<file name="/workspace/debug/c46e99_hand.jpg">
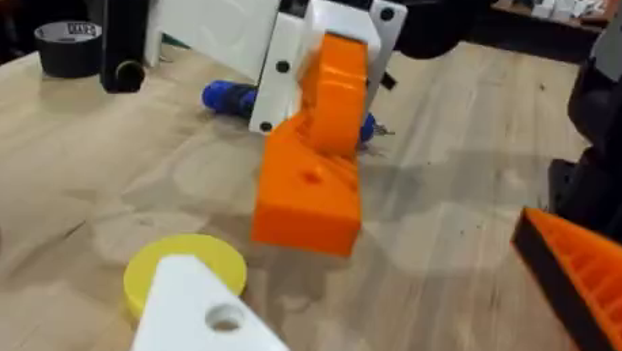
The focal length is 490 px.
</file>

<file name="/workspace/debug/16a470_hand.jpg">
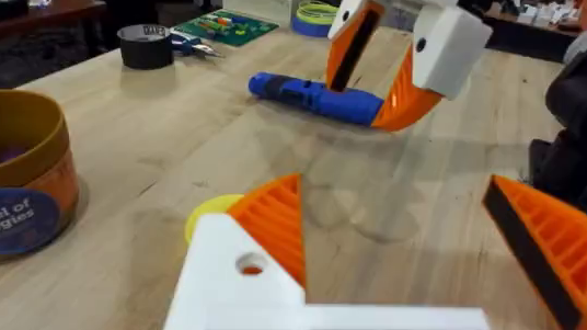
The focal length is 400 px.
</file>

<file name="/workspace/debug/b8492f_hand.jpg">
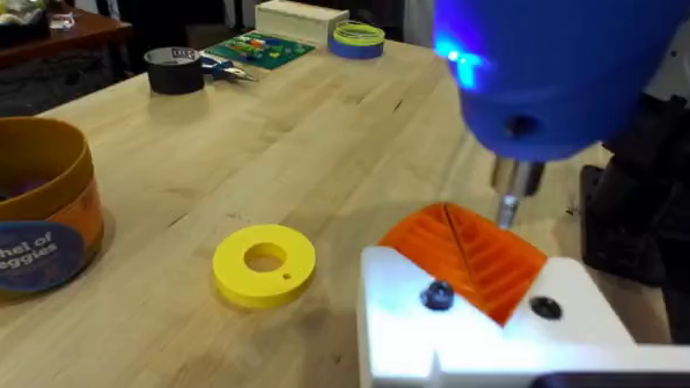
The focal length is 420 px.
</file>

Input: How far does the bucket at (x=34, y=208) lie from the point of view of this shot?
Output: The depth is 11.5 inches.
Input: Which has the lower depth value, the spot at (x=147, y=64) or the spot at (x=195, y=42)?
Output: the spot at (x=147, y=64)
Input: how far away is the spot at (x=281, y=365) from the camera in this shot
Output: Estimated at 12.0 inches.
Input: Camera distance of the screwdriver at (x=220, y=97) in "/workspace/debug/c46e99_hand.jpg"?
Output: About 22.9 inches from the camera.
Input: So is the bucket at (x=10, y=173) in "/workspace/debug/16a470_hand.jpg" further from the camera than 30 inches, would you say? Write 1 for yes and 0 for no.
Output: 0
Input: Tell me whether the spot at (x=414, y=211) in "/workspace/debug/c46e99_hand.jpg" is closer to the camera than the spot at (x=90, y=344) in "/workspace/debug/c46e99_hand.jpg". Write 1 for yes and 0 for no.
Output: 0
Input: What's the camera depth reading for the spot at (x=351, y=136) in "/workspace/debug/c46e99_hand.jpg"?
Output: I'd estimate 8.0 inches.
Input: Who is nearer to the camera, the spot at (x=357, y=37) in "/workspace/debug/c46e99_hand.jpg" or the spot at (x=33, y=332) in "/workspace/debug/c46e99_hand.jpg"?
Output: The spot at (x=357, y=37) in "/workspace/debug/c46e99_hand.jpg", by the look of it.
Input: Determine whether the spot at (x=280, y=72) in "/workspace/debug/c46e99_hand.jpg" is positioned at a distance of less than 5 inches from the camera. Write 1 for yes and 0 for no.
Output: 0
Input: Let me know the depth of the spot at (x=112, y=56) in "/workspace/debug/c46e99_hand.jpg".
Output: I'd estimate 13.1 inches.
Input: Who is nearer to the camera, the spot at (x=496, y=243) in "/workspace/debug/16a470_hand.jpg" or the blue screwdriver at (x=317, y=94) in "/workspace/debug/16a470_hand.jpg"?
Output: Going with the spot at (x=496, y=243) in "/workspace/debug/16a470_hand.jpg".
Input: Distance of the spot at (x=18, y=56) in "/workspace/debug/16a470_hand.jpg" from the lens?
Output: Looks like 109.9 inches.
